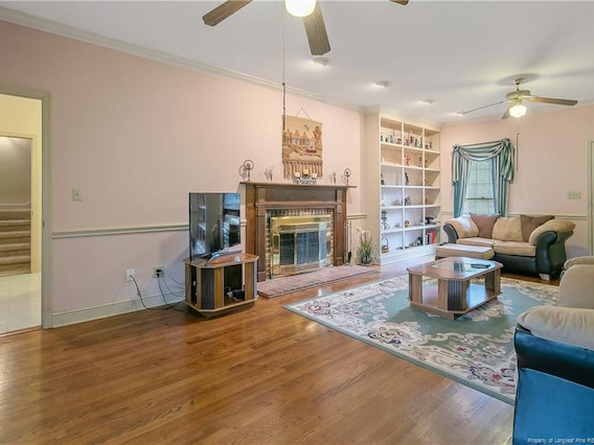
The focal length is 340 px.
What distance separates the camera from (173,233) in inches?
149

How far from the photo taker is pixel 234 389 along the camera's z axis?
2048mm

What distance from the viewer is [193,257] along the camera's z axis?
3456 millimetres

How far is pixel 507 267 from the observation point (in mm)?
4940

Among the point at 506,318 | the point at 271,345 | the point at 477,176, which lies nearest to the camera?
the point at 271,345

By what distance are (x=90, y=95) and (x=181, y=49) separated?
1003 millimetres

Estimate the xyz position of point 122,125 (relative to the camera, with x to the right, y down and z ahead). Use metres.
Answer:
(-1.74, -0.97, 3.41)

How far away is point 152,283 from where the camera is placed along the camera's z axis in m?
3.64

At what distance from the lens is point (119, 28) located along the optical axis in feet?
10.2

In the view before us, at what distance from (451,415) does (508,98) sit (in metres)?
4.43

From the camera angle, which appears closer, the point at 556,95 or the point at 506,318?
the point at 506,318

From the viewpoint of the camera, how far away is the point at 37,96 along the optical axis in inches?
118

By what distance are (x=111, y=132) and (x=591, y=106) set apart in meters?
6.80

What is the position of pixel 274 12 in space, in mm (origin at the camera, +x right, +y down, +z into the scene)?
(-185, -1757, 2808)

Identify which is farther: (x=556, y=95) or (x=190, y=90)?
(x=556, y=95)

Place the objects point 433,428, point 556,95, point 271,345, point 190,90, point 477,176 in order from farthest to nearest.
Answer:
point 477,176, point 556,95, point 190,90, point 271,345, point 433,428

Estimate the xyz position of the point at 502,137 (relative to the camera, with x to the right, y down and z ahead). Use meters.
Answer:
(3.81, -1.58, 6.13)

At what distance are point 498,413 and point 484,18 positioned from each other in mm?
3042

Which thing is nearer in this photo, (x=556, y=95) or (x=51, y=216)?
(x=51, y=216)

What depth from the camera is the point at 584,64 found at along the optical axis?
12.5ft

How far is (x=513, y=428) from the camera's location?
136 centimetres

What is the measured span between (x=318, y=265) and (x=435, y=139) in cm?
411

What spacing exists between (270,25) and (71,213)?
250 centimetres
